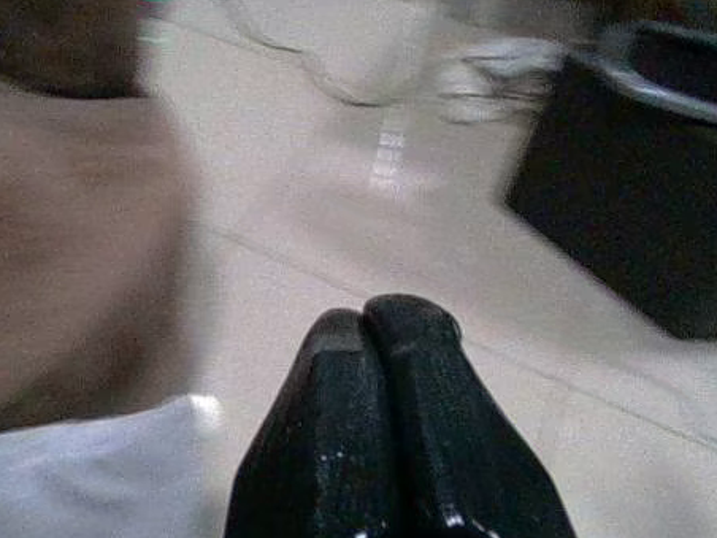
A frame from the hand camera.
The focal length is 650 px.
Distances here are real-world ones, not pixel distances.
<question>Straight-line distance, point (663, 115) to point (606, 118)?</question>
<answer>8.7cm</answer>
<question>What's nearer the camera in this picture, point (102, 434) or point (663, 115)?</question>
<answer>point (102, 434)</answer>
<question>How far off is point (652, 315) from whoever took this picture?</question>
<answer>109.7cm</answer>
<question>How distant is point (643, 335) from point (652, 315)?</question>
<answer>5.1cm</answer>
<question>Checking: how far is point (643, 335) from my camera right now?</question>
<answer>106.8cm</answer>
